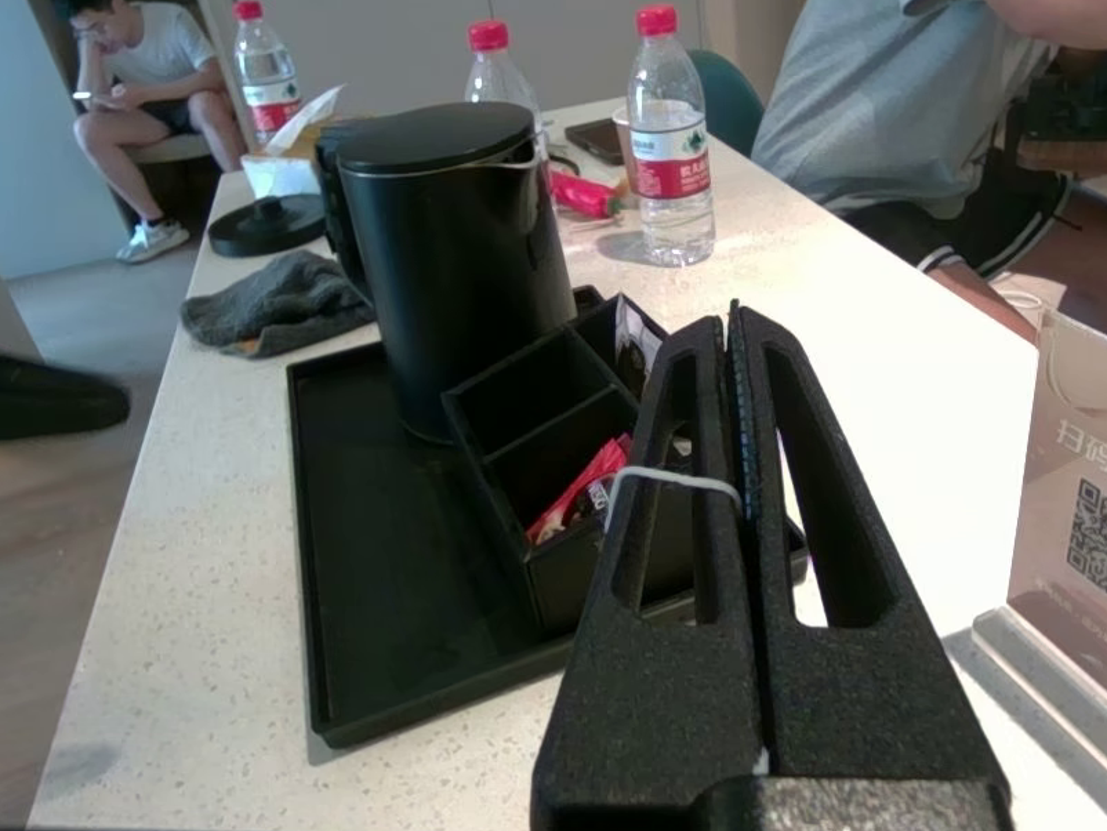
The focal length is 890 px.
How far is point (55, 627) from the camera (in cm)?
166.9
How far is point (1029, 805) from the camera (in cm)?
33.3
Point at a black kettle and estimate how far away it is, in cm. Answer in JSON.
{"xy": [434, 178], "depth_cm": 48.5}
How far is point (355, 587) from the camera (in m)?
0.47
